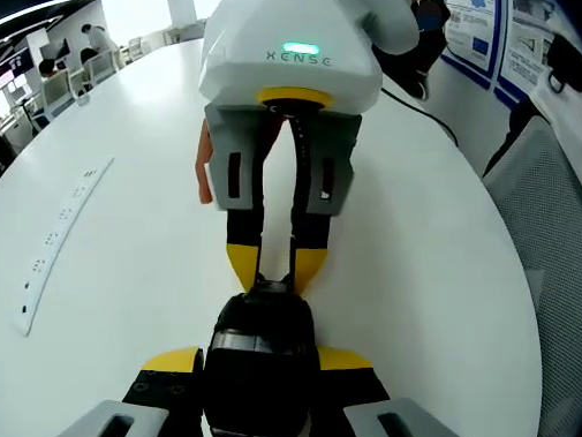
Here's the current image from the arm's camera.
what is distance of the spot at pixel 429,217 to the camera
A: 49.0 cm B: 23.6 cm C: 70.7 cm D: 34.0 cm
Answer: B
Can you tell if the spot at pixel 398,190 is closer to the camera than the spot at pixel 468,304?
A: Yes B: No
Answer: B
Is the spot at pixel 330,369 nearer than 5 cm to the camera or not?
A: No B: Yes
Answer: A
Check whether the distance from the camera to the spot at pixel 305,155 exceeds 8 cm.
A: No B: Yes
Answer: B
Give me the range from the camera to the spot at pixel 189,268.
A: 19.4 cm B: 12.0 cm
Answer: A
